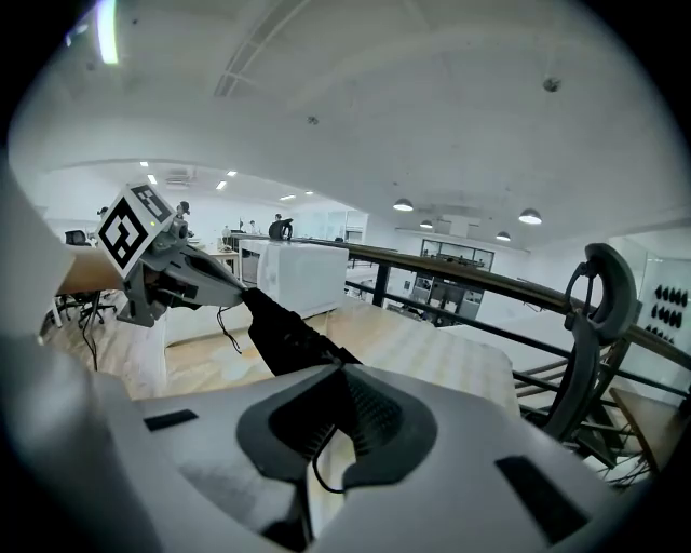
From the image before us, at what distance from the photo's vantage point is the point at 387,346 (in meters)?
0.470

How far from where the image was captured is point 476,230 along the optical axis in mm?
4507

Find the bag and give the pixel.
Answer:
(282,328)

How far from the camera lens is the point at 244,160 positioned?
210.2 centimetres

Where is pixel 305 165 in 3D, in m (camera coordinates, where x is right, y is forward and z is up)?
(-0.810, 2.782, 2.348)

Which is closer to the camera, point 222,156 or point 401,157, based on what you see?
point 222,156

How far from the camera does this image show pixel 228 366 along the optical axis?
0.296 meters

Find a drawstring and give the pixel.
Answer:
(314, 463)

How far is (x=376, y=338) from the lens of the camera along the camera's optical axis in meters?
0.503

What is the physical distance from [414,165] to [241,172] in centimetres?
358.8

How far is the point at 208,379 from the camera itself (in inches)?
9.70

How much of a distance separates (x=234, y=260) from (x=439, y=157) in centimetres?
422.4

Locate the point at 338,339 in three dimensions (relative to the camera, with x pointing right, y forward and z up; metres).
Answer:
(-0.022, 0.473, -0.167)

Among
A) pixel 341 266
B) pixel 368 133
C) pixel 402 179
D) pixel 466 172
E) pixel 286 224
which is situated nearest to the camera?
pixel 341 266

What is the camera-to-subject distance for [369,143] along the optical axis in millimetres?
2684

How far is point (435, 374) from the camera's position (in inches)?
14.15

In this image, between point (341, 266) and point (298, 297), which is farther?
point (341, 266)

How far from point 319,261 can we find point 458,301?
680.5 cm

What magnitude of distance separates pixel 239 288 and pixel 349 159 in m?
4.035
